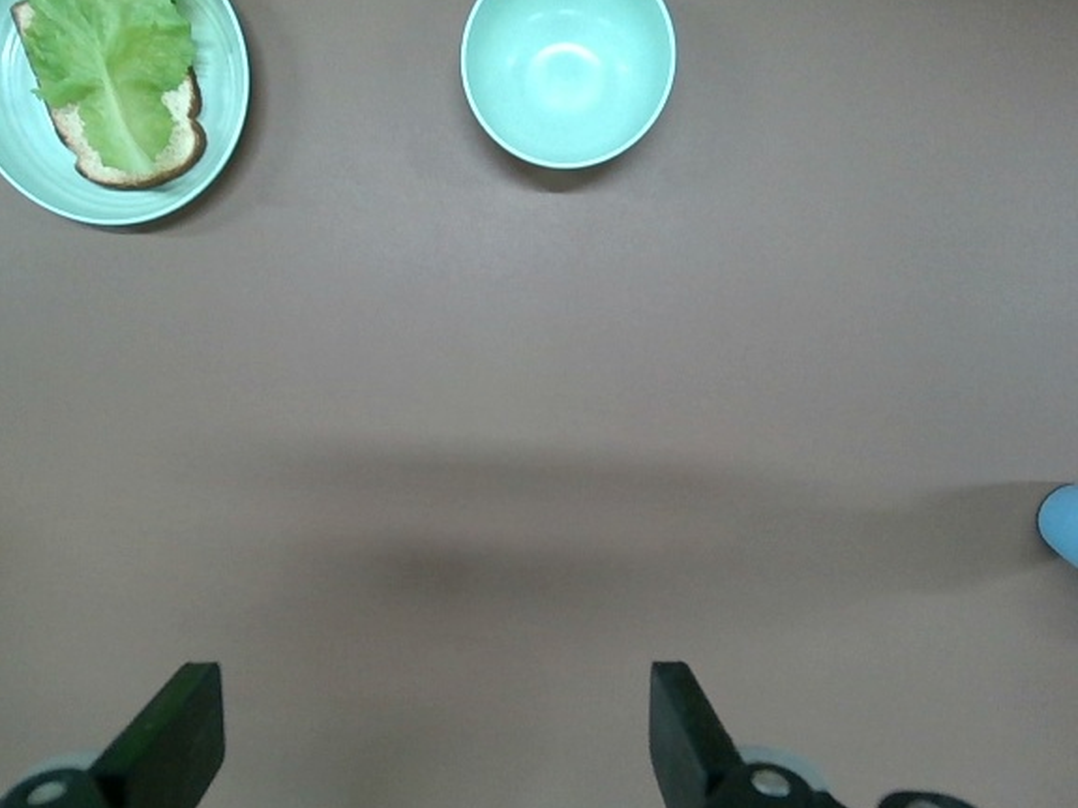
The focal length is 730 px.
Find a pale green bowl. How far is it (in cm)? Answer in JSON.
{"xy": [567, 44], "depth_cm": 49.3}
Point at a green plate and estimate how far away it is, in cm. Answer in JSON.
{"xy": [10, 119], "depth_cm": 50.8}
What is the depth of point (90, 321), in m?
0.54
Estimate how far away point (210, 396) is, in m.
0.55
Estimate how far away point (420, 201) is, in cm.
52.3
